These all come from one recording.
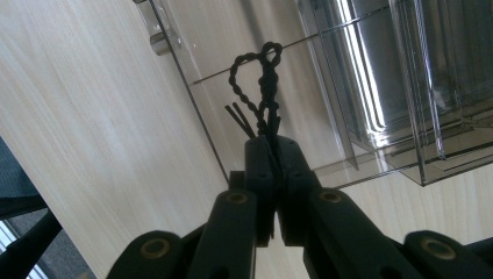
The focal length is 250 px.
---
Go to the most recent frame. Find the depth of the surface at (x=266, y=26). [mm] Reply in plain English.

I'd estimate 196mm.

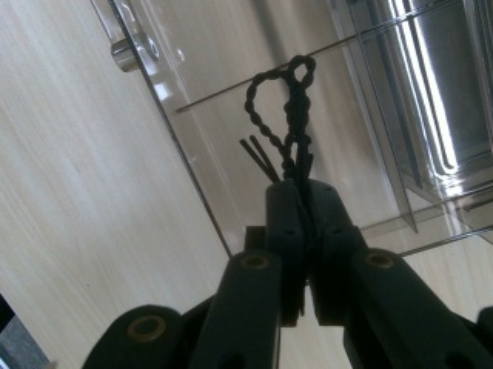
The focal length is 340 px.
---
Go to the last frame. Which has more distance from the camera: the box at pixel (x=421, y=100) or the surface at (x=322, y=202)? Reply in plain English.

That would be the box at pixel (x=421, y=100).

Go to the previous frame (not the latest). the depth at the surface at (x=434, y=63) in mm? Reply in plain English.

200mm or so.

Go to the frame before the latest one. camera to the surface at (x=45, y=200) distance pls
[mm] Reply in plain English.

About 236mm.

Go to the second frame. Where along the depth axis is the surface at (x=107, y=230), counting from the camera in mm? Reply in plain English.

224mm, roughly.

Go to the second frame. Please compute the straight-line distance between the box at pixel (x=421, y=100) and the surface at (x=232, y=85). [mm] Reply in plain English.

Around 111mm, point to point.

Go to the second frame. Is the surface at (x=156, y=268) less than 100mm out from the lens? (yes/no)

no

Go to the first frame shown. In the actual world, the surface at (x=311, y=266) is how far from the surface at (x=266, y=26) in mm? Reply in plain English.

Looks like 176mm.

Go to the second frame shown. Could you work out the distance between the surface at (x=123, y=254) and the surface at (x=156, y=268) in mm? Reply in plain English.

They're about 23mm apart.

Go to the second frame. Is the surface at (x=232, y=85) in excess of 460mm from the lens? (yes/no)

no

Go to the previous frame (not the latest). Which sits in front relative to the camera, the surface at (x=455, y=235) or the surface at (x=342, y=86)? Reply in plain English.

The surface at (x=342, y=86), by the look of it.

